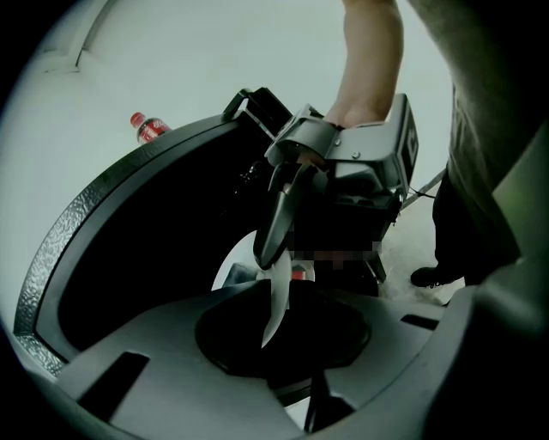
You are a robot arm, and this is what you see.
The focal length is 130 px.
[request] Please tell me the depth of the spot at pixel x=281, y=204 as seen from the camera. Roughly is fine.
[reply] approx. 12cm
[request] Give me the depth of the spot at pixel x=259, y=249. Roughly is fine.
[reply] approx. 13cm
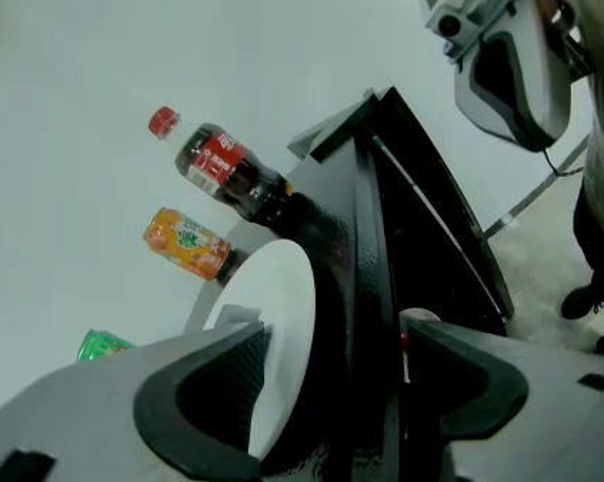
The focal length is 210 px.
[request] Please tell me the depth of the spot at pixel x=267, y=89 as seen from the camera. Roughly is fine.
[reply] approx. 47cm
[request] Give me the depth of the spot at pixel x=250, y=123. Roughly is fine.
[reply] approx. 52cm
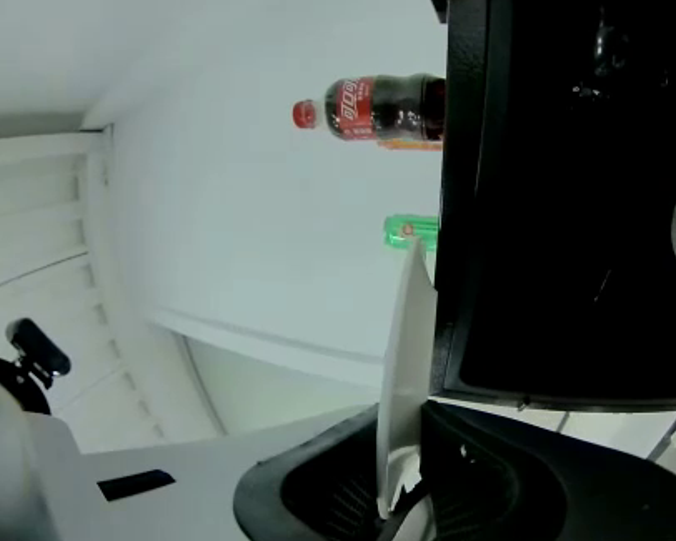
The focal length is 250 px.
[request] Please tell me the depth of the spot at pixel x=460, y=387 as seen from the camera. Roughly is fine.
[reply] approx. 22cm
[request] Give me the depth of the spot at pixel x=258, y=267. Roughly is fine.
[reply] approx. 78cm
